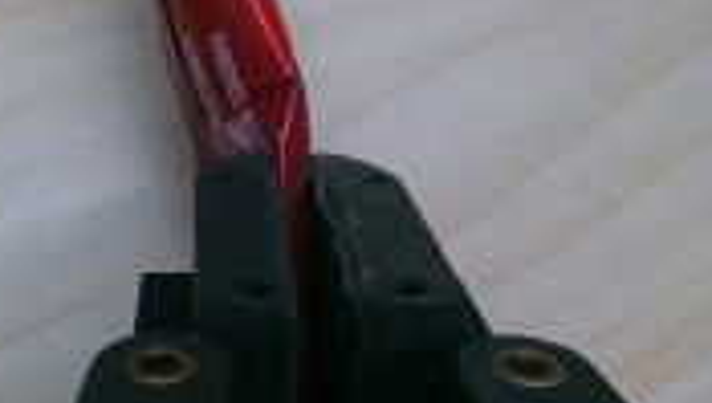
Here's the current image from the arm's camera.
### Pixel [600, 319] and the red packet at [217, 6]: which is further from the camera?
pixel [600, 319]

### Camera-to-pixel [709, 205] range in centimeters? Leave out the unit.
14.5

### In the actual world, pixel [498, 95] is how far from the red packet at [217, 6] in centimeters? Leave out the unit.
5.6

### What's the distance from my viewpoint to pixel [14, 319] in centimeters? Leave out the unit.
11.5

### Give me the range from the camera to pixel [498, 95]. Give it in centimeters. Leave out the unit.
14.5

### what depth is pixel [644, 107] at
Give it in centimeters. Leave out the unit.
15.0

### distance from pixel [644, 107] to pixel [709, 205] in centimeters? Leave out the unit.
1.8

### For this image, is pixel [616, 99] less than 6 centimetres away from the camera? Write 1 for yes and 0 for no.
0

